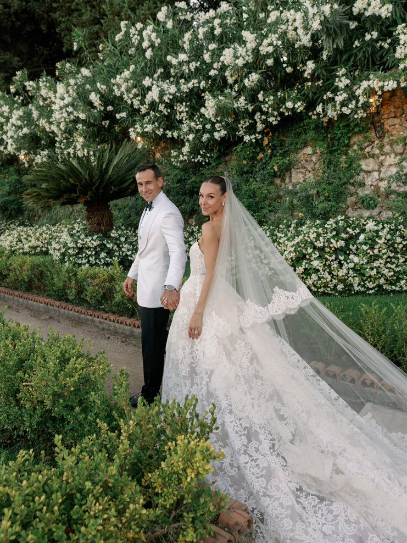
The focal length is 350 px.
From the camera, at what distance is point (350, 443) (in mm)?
2059

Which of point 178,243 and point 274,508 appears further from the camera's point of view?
point 178,243

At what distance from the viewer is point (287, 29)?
22.5 feet

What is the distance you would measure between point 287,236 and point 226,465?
5.09 metres

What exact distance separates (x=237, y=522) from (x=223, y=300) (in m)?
1.34

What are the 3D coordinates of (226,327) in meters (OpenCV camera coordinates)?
(0.16, 0.40, 2.47)

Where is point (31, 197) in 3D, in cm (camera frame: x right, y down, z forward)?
(-353, -151, 706)

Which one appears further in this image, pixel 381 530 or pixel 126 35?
pixel 126 35

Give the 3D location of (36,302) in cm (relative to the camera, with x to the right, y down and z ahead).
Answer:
(-321, 60, 661)

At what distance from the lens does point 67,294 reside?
20.3 feet

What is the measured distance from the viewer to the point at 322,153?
770cm

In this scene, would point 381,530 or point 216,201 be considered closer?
point 381,530

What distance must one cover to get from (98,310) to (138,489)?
4621mm

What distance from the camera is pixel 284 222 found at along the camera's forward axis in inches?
309

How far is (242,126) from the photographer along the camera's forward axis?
8370 millimetres

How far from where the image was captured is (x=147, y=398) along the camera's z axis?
3189 mm

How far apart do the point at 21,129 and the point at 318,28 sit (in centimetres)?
1031

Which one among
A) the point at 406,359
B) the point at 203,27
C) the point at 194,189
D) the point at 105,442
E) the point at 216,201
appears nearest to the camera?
the point at 105,442

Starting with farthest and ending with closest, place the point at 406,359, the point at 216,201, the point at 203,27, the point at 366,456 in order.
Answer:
1. the point at 203,27
2. the point at 406,359
3. the point at 216,201
4. the point at 366,456

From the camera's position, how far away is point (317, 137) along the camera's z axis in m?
7.76

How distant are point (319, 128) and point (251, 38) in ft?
7.70

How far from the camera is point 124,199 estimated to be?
10667 mm

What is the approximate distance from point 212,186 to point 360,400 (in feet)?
5.96
